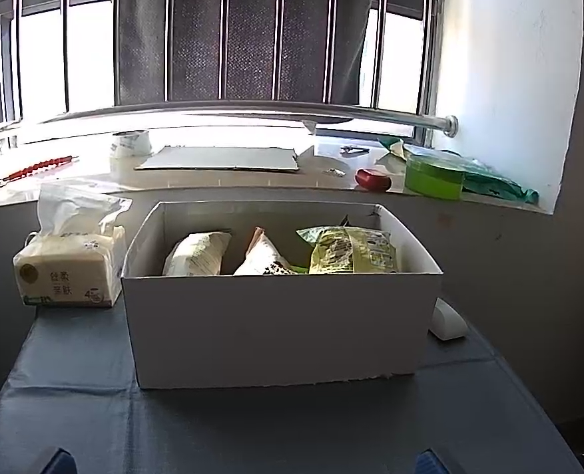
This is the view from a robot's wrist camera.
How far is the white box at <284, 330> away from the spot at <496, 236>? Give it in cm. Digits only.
52.5
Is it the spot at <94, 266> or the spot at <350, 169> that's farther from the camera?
spot at <350, 169>
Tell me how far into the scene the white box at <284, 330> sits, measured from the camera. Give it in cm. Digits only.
34.5
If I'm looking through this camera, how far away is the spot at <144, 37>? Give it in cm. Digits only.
84.8
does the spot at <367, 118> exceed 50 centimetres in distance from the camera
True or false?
True
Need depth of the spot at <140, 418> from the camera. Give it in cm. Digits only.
31.0
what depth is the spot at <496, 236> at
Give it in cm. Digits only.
69.1
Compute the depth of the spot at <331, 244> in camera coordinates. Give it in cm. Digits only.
41.3
